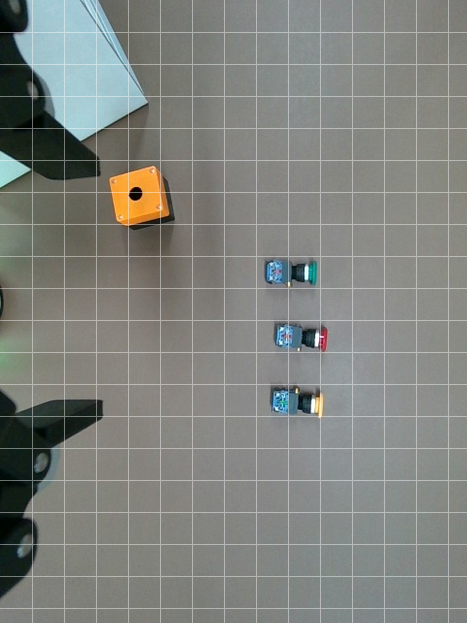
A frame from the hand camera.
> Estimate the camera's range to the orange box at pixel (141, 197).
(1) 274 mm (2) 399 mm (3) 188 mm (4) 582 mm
(4) 582 mm
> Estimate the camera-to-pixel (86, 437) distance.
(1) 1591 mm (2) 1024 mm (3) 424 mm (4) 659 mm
(4) 659 mm
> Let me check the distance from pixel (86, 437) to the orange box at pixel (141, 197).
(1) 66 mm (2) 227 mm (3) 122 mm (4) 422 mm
(4) 422 mm
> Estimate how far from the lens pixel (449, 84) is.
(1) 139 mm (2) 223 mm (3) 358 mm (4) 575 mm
(4) 575 mm
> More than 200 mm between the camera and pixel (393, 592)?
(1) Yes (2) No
(1) Yes
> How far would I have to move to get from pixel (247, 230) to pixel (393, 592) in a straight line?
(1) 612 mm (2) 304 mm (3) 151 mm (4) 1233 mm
(1) 612 mm
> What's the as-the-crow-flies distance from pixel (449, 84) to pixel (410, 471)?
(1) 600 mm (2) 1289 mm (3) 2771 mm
(1) 600 mm
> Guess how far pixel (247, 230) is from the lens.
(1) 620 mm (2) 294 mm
(1) 620 mm
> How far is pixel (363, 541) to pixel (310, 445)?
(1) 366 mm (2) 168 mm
(2) 168 mm
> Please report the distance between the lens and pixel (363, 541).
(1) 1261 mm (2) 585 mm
(2) 585 mm
